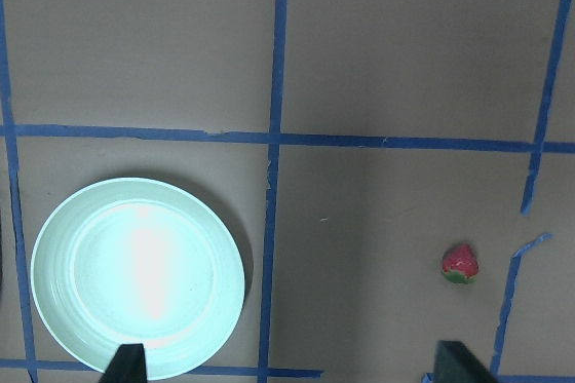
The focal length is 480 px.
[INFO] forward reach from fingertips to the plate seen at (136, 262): 29 centimetres.
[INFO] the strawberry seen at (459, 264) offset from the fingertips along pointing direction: 28 centimetres.
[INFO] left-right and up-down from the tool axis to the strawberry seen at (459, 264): 17 centimetres to the right; 4 centimetres down.
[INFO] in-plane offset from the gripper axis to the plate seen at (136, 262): 13 centimetres to the left; 4 centimetres down.
